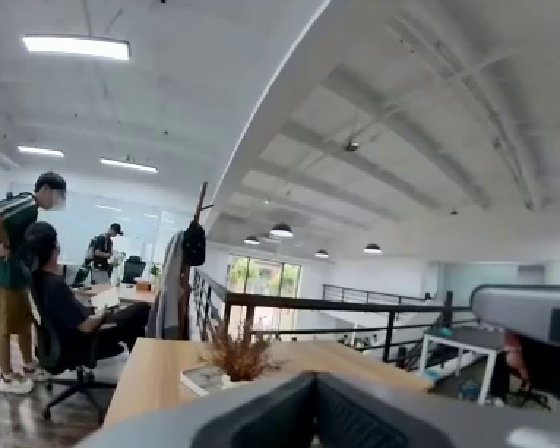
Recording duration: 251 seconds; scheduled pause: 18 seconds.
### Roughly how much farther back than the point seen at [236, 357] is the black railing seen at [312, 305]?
About 0.97 meters.

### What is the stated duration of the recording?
The stated duration of the recording is 251 seconds.

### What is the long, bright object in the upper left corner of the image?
It is a ceiling light fixture.

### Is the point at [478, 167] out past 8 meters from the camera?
nope

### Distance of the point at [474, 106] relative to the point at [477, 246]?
~4.45 meters

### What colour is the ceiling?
White and light grey.

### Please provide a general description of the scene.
The photograph shows an office on an upper level, with a railing overlooking an open area below. Three people are on the left, one of them seated in an office chair, while desks occupy the foreground and background. Light fixtures hang from or are mounted on the high ceiling.

